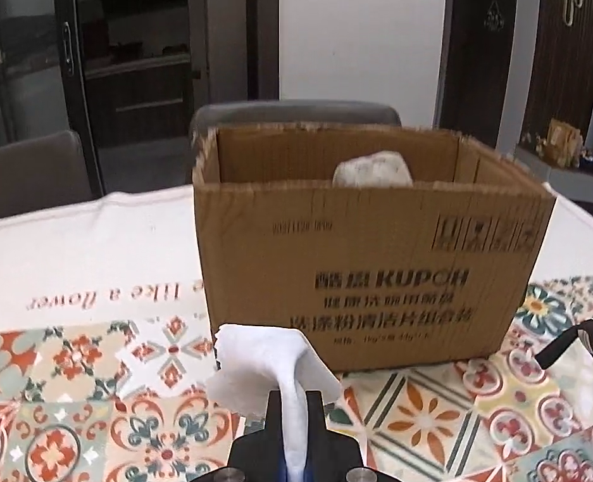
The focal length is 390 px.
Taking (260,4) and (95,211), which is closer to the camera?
(95,211)

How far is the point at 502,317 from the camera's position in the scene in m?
0.267

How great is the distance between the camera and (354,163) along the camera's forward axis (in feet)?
1.050

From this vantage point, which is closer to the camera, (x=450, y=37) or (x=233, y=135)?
(x=233, y=135)

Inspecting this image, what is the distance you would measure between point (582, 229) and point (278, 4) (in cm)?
111.7

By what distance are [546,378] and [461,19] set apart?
11.778 feet

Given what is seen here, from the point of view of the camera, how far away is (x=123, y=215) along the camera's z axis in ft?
1.714

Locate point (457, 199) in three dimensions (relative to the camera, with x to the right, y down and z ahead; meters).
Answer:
(0.093, -0.027, 0.212)

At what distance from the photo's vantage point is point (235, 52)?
1356mm

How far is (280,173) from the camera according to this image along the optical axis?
34.7 cm

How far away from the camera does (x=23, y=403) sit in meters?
0.244

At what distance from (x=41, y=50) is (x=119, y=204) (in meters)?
1.160

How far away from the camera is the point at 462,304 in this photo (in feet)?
0.836

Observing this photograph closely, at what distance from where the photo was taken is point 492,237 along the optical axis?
0.227 metres

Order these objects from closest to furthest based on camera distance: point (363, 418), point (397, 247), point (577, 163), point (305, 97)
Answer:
point (397, 247), point (363, 418), point (305, 97), point (577, 163)

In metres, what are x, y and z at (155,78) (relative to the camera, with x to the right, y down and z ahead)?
(-1.155, -1.399, 2.918)

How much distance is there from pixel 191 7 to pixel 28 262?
52.39 inches
